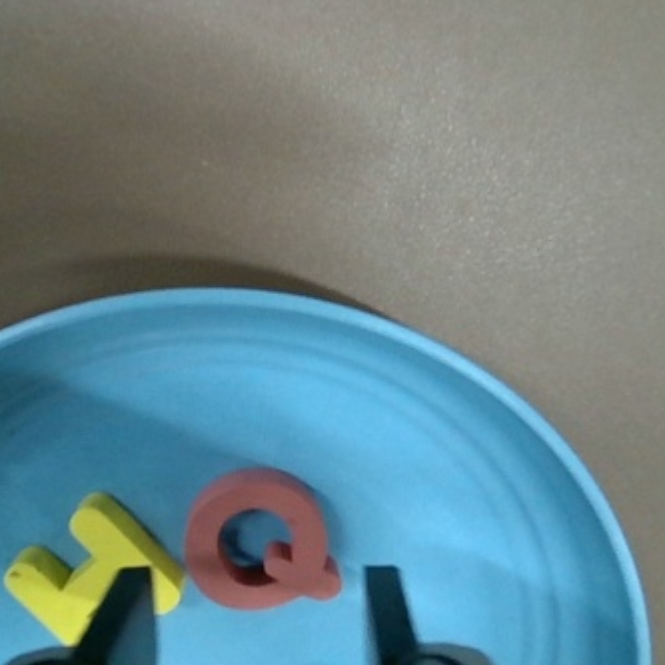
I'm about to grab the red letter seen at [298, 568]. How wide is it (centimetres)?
Best guess: 3 centimetres.
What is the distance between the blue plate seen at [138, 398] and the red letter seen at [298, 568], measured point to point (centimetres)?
5 centimetres or so.
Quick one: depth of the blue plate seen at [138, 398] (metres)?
0.17 metres or so.
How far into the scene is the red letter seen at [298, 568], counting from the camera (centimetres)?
Approximately 17 centimetres.
